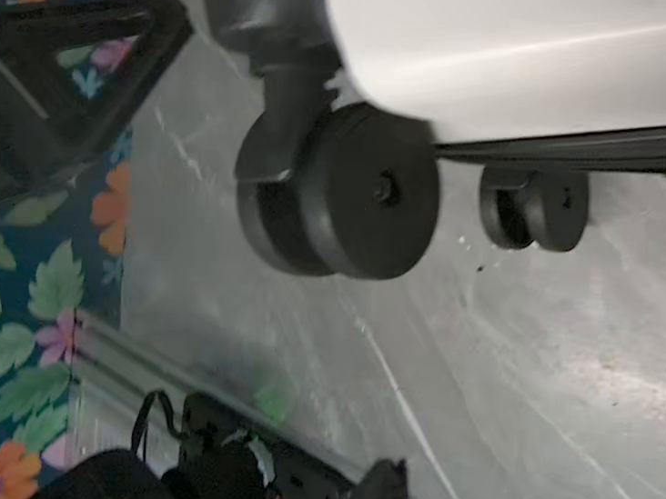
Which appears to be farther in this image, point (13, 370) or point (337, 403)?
point (13, 370)

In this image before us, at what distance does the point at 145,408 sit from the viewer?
0.623 meters

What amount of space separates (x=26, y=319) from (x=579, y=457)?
2.033 feet

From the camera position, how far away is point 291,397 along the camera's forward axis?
563mm

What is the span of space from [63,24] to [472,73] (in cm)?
21.9

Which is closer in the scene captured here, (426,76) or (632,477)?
(426,76)

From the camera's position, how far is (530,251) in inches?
14.71

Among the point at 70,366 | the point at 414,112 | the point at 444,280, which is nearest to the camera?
the point at 414,112

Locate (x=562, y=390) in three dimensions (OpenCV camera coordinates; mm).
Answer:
(139, 83, 369)

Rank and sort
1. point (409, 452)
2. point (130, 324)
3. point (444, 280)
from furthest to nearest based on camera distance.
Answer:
point (130, 324)
point (409, 452)
point (444, 280)

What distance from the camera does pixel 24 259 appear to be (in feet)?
2.553

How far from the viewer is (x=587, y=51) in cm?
11.7

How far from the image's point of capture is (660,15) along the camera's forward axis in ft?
0.344

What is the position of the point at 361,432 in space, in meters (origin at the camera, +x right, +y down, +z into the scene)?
(0.029, 0.127, 0.506)

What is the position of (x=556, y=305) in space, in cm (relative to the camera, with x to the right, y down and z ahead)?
(13.5, 3.5, 36.4)

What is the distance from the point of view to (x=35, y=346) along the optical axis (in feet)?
2.667

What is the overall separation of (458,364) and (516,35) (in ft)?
1.078

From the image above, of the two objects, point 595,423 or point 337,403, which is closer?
point 595,423

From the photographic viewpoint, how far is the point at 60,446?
86.2 centimetres

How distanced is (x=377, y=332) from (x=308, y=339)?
7.7 centimetres

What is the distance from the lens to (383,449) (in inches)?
19.35

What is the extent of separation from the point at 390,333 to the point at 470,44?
0.354 meters

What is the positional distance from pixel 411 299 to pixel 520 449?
0.397ft
